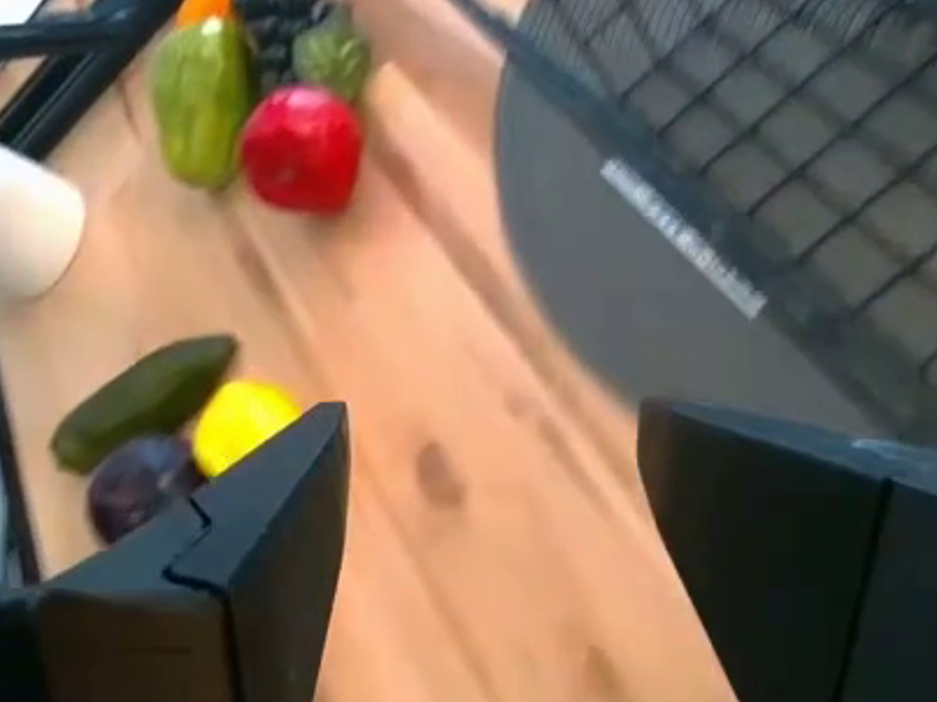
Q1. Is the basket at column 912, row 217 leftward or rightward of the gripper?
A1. right

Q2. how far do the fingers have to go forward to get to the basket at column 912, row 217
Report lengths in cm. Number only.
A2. 17.4

